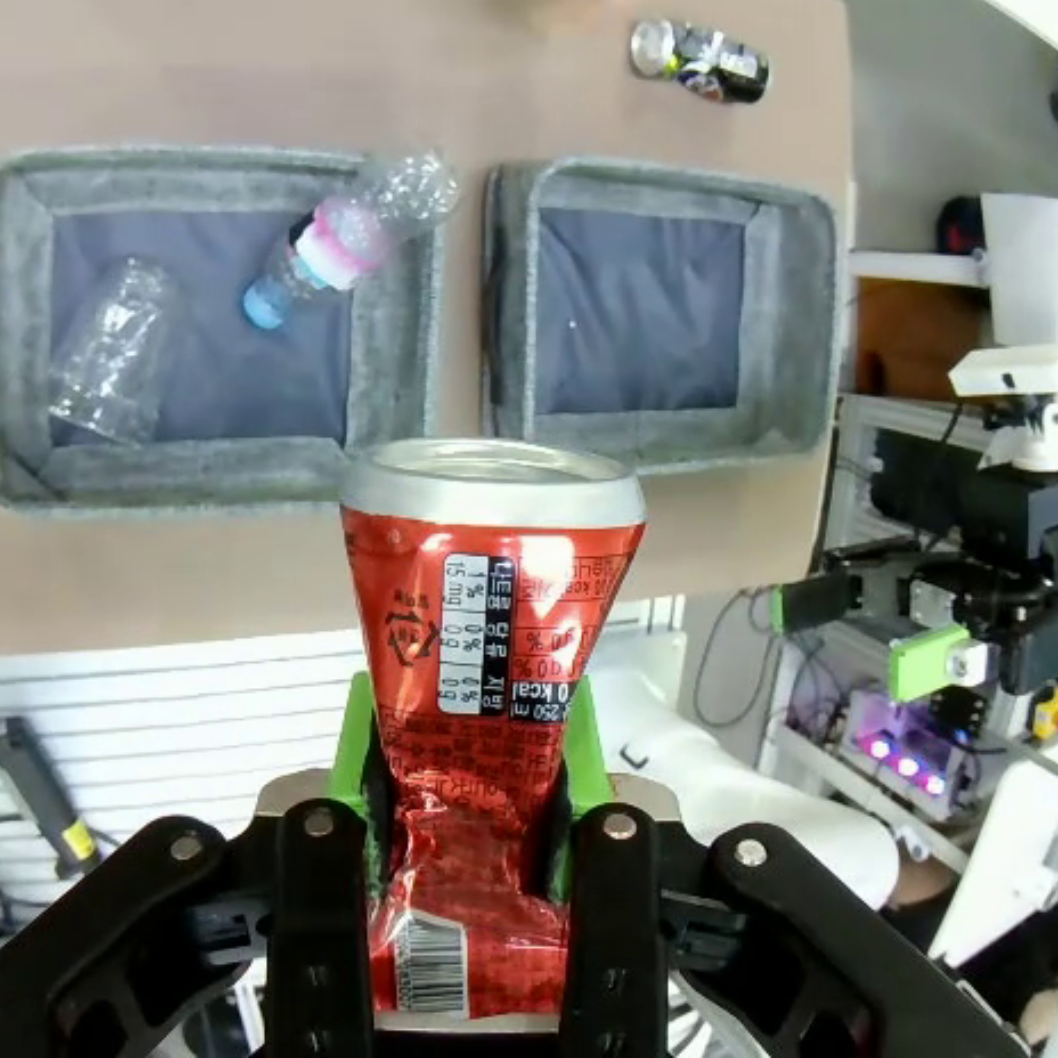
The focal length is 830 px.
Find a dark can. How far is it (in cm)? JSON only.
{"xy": [719, 67], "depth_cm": 56.0}
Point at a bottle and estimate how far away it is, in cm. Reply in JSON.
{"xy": [404, 197], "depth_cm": 44.1}
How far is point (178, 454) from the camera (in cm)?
55.2
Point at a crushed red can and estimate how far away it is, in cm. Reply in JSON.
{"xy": [491, 550], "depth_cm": 10.6}
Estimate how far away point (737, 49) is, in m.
0.558
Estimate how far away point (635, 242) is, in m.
0.618
